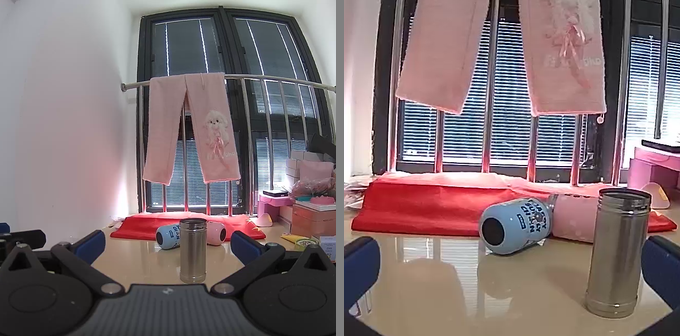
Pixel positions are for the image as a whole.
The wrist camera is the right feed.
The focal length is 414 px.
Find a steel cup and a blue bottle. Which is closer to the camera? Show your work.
Steel cup: pixel (615, 253), depth: about 45.2 cm
Blue bottle: pixel (517, 226), depth: about 63.1 cm
Compare the depths: 45.2 < 63.1
Closer: steel cup
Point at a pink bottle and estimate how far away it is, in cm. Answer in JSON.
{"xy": [574, 217], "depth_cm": 71.1}
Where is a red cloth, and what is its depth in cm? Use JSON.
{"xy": [426, 209], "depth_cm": 82.3}
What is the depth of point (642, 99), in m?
1.286
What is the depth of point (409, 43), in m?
1.058
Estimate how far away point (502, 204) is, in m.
0.660
